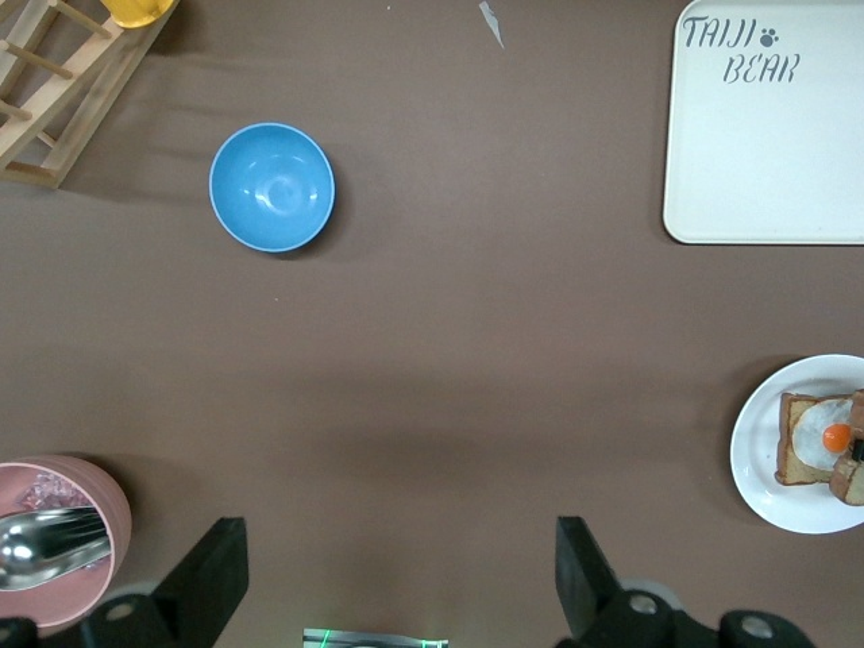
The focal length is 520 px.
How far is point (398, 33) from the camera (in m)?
0.582
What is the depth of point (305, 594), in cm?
68.5
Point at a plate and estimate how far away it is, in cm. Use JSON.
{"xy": [802, 509], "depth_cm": 63.7}
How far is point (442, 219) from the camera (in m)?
0.611
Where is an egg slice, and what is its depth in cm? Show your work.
Location: (824, 432)
Edges: (820, 468), (822, 401)
Apparent size = sqrt((822 - 820)^2 + (468 - 401)^2) = 67 px
Actual size: about 8.2 cm
Depth = focal length * actual size / apparent size = 520 * 8.2 / 67 = 63.6 cm
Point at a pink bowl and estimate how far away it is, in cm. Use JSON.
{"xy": [56, 604], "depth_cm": 61.7}
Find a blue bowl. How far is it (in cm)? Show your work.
Location: (272, 174)
Edges: (272, 123), (272, 251)
Apparent size = 251 - 123 = 128 px
Actual size: about 13.6 cm
Depth = focal length * actual size / apparent size = 520 * 13.6 / 128 = 55.2 cm
